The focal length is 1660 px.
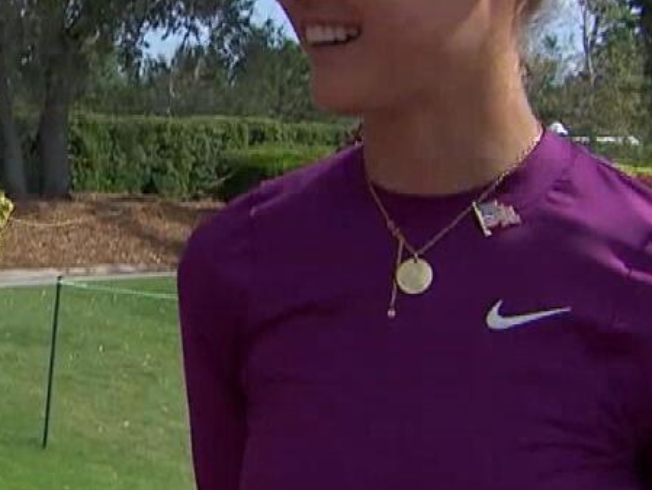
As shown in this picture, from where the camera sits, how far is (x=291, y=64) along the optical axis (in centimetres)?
3529

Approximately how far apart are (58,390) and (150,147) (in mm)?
20894

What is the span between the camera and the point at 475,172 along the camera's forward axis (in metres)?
2.14

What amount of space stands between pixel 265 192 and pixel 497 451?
570 mm

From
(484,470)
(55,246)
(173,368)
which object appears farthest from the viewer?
(55,246)

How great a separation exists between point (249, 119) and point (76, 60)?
7969mm

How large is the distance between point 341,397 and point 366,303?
0.39 feet

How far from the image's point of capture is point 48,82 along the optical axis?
97.6ft

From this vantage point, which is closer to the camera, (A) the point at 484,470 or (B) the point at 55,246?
(A) the point at 484,470

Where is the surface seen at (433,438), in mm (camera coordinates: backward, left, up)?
(-1984, -121, -223)

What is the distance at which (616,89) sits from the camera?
38.5m

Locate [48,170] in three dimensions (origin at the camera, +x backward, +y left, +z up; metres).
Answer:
(-30.65, 5.15, 1.37)

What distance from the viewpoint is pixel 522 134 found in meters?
2.17

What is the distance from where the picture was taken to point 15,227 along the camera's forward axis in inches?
1020

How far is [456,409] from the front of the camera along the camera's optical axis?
1.99 meters

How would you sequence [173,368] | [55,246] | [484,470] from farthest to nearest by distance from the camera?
[55,246]
[173,368]
[484,470]

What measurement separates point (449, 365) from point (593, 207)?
0.27 m

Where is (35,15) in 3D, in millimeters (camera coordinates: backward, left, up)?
(-28762, 5081, 4037)

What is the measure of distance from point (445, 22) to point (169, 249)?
24.6 metres

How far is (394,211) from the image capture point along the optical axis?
215 centimetres

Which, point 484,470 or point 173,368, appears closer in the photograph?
point 484,470

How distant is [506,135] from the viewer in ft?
7.08
